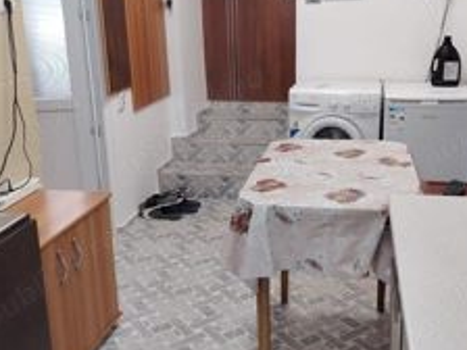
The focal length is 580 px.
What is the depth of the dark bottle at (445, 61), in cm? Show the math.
Endpoints: (445, 35), (445, 86)
True size ≈ 34.5 cm
Apparent size = 86 - 35 = 51 px
Depth = focal length × true size / apparent size = 580 × 34.5 / 51 = 392.4 cm
